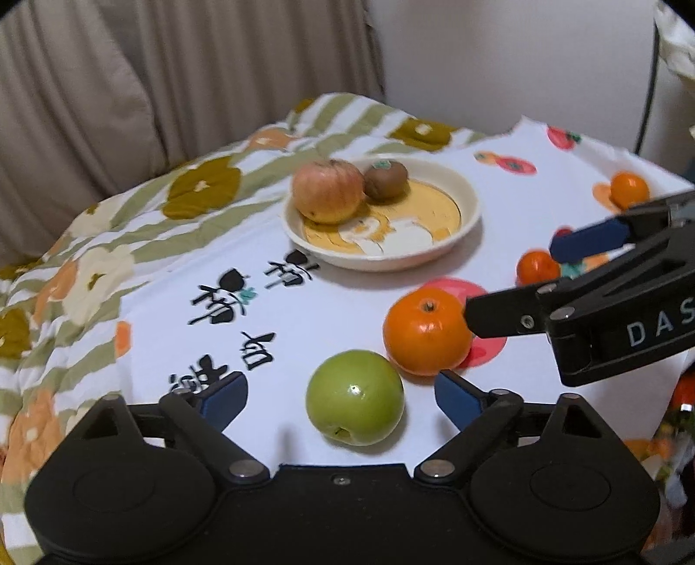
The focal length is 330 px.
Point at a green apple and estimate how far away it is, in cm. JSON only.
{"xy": [355, 399], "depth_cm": 15.5}
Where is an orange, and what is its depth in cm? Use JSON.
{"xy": [428, 336], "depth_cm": 18.3}
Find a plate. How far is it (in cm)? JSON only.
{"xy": [402, 234], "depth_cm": 30.2}
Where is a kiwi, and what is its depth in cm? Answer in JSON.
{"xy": [387, 177], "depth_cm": 31.8}
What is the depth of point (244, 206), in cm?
75.9
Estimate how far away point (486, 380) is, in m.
0.197
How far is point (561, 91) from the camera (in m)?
0.638
